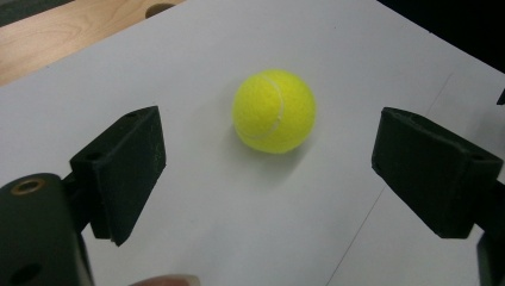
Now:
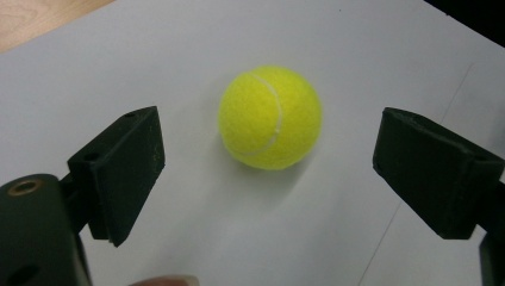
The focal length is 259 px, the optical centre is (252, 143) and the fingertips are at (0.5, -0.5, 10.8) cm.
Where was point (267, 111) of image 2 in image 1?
[272, 102]
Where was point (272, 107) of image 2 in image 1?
[275, 99]
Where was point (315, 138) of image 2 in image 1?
[310, 126]
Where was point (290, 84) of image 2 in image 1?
[289, 81]
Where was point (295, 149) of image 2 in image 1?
[294, 133]
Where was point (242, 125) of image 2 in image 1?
[252, 113]
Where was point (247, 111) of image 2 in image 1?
[256, 102]
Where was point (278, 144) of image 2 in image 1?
[280, 129]
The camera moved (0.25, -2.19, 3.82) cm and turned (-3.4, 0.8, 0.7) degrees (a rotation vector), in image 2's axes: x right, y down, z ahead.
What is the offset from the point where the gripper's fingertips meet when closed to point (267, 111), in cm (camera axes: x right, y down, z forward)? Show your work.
Same point in image 1: (272, 102)
Lens distortion: small
With the camera's turn undone = (272, 102) rotated by (3.4, -0.8, -0.7) degrees = (268, 86)
Disparity in y = 86 - 111 = -25 px
Pixels from centre = 86 - 143 = -57 px
Depth = (focal length · move down - pixels from centre · move ahead) / disparity = (259 · (-2.19) - (-57) · 3.82) / (-25) = (-567.21 - (-217.74)) / (-25) = -349.47 / (-25) = 14.0 cm
Right of the camera = (x - centre x) · depth / focal length = (267 - 252) · 14.0 / 259 = 0.8 cm
Down from the camera = (y - centre y) · depth / focal length = (111 - 143) · 14.0 / 259 = -1.7 cm
Offset = (right, down, depth) - fingertips = (0.8, -1.7, 14.0) - (0.5, -0.5, 10.8) = (0.3, -1.2, 3.2) cm
If I closed now, would that point be between the fingertips? no
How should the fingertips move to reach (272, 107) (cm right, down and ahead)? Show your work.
Same point in image 1: (275, 99)
Lens distortion: small
With the camera's turn undone = (275, 99) rotated by (3.4, -0.8, -0.7) degrees = (271, 83)
Disparity in y = 83 - 107 = -24 px
Pixels from centre = 83 - 143 = -60 px
Depth = (focal length · move down - pixels from centre · move ahead) / disparity = (259 · (-2.19) - (-60) · 3.82) / (-24) = (-567.21 - (-229.2)) / (-24) = -338.01 / (-24) = 14.1 cm
Right of the camera = (x - centre x) · depth / focal length = (272 - 252) · 14.1 / 259 = 1.1 cm
Down from the camera = (y - centre y) · depth / focal length = (107 - 143) · 14.1 / 259 = -2.0 cm
Offset = (right, down, depth) - fingertips = (1.1, -2.0, 14.1) - (0.5, -0.5, 10.8) = (0.6, -1.5, 3.3) cm
If I closed now, would that point be between the fingertips? no
